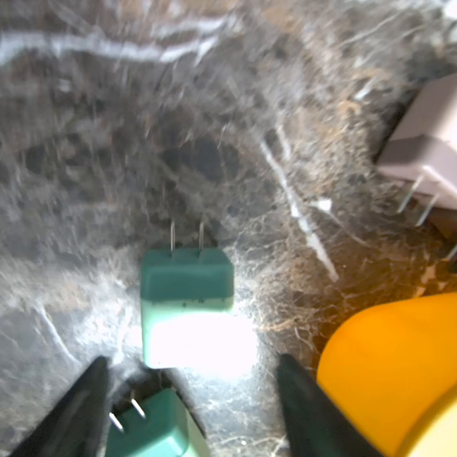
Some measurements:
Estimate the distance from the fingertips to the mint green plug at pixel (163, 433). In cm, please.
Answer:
4.9 cm
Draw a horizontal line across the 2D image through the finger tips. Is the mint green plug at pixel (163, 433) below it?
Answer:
yes
